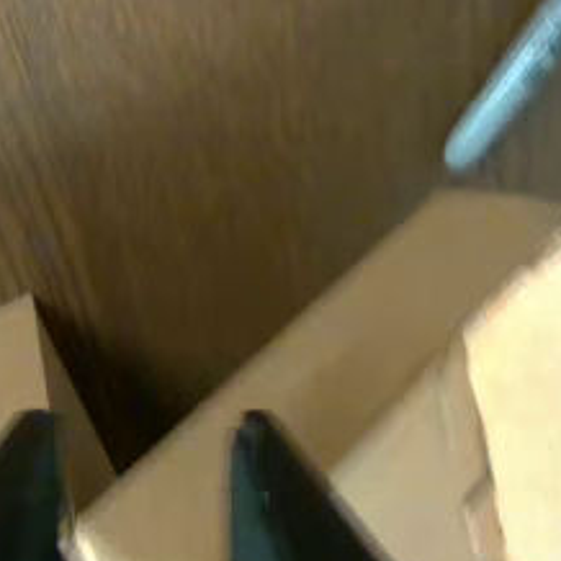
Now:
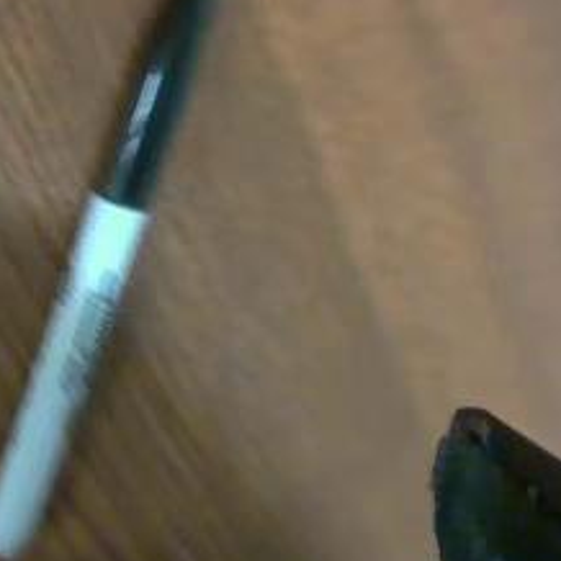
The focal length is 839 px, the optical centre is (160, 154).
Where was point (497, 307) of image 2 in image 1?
out of view
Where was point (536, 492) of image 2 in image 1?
on the gripper
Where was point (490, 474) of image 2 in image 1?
on the gripper
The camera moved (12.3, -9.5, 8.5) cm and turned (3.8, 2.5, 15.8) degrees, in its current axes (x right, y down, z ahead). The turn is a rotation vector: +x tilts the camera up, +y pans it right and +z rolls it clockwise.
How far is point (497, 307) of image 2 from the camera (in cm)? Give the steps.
Same point in image 1: out of view, so can't triangulate
Depth ≈ 23.6 cm
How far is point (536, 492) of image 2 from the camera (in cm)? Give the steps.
Same point in image 1: it moves with the camera, so can't triangulate
Depth ≈ 7.2 cm
